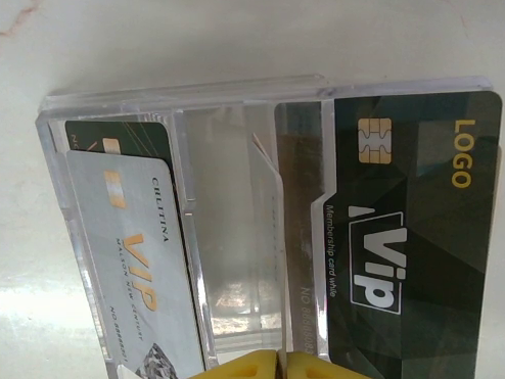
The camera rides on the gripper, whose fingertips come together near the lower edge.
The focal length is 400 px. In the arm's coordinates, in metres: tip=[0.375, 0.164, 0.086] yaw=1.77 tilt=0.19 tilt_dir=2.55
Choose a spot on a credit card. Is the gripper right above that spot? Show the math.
Credit card: at (407, 216)
Spot straight below the gripper: (260, 262)
Error right in the image ≈ 0.033 m
Error up in the image ≈ 0.032 m
Image right, in the arm's axes = (cos(yaw), sin(yaw)) = (cos(1.77), sin(1.77)) = (-0.198, 0.980)
Image up, in the arm's axes = (-sin(yaw), cos(yaw)) = (-0.980, -0.198)
Move = error right · image right + error up · image up = 0.033 · (-0.198, 0.980) + 0.032 · (-0.980, -0.198) = (-0.038, 0.026) m
Target = tip + move = (0.375, 0.164) + (-0.038, 0.026) = (0.337, 0.190) m
Length of the move = √((-0.038)² + 0.026²) = 0.046 m
Lined up (within 0.02 m)? 0.046 ≥ 0.02, so no
